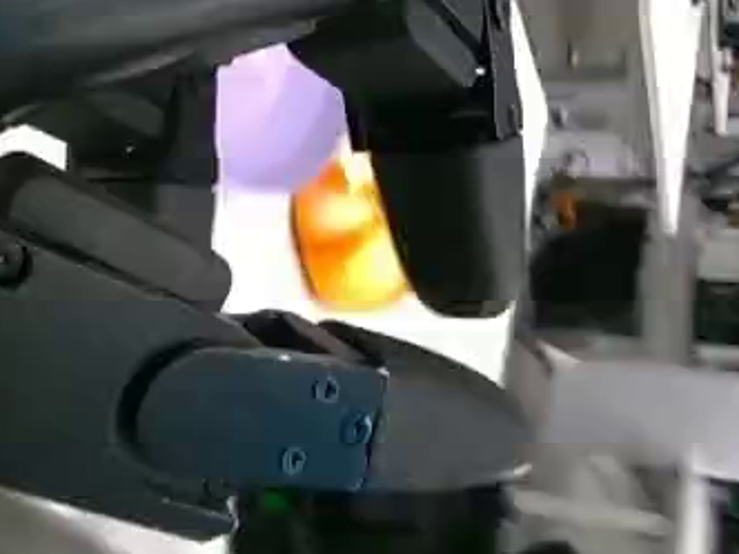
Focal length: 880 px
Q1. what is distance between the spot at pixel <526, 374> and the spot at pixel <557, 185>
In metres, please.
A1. The spot at pixel <557, 185> lies at a distance from the spot at pixel <526, 374> of about 0.75 meters.

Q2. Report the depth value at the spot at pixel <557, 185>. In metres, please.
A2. Seen from the camera, the spot at pixel <557, 185> lies at a depth of 2.63 meters.

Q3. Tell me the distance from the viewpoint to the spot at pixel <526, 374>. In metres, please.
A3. Measured from the camera, the spot at pixel <526, 374> is 3.06 meters away.

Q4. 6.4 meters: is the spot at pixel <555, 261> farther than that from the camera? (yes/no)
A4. No

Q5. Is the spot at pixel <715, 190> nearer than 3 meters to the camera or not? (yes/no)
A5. Yes

